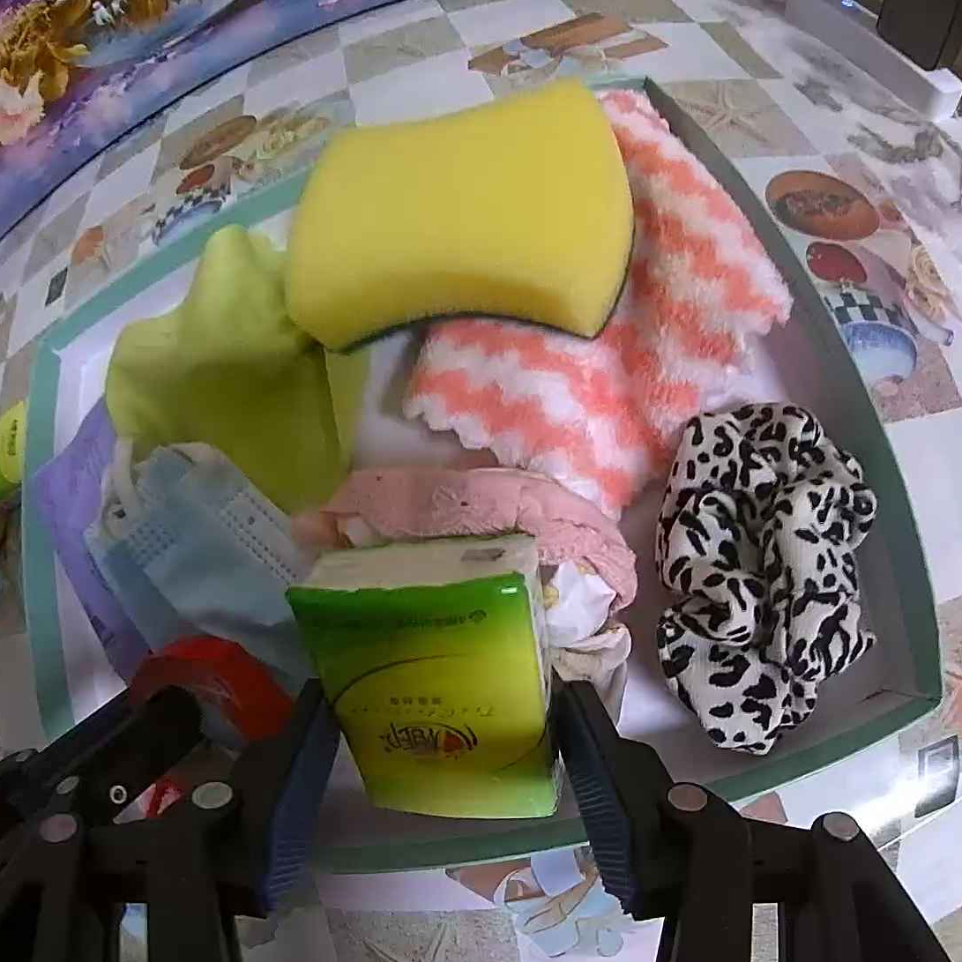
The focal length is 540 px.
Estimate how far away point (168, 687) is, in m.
0.132
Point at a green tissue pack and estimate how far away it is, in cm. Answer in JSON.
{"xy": [442, 679], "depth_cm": 10.0}
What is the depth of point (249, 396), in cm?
16.3
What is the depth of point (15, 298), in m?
0.268
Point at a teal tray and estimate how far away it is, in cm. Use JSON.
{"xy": [907, 576], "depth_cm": 10.6}
